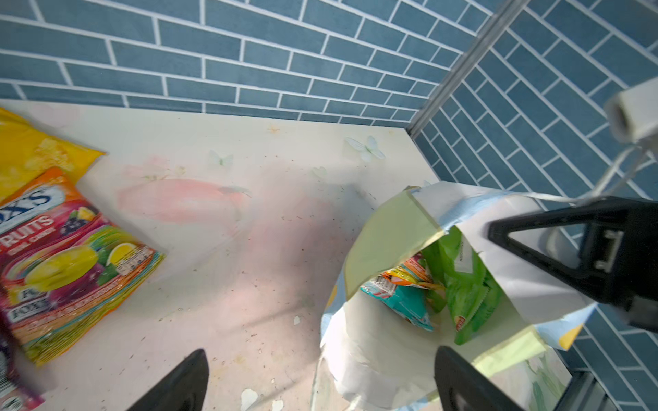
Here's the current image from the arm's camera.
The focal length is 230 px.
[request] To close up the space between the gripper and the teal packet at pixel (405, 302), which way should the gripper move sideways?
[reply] right
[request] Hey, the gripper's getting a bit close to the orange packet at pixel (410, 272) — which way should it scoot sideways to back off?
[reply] left
